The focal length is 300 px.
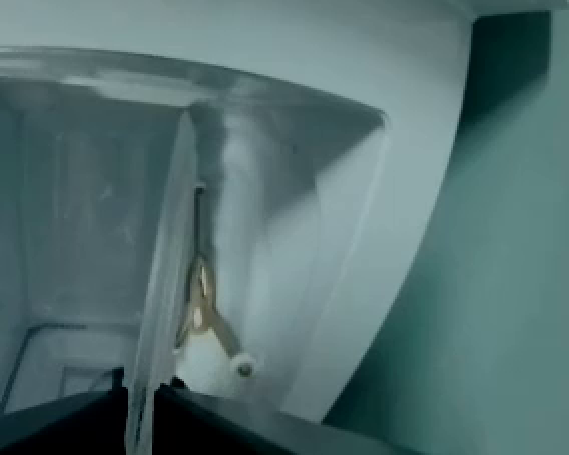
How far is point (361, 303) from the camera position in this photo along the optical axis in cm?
11.2

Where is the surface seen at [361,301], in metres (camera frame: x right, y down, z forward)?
(0.028, 0.025, 0.111)

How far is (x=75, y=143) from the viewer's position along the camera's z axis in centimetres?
23.5

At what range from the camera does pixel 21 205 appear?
0.225 metres

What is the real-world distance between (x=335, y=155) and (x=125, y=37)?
7.4 centimetres

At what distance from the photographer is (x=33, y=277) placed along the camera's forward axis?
0.265 m

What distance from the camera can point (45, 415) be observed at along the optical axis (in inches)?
1.94

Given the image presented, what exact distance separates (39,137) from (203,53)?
25.3cm

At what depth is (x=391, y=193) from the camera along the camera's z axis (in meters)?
0.098

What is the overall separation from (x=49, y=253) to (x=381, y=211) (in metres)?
0.336

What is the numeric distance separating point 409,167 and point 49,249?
34.4 cm

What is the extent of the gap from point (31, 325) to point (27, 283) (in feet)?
0.184

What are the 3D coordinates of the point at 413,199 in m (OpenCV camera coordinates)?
(0.041, -0.009, 0.103)

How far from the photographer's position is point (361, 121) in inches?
3.77

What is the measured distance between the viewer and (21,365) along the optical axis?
221 millimetres

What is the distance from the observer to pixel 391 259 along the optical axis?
4.30 inches

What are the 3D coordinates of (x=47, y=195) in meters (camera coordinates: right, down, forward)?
(-0.237, -0.038, 0.243)

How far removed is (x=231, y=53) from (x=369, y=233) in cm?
6.6
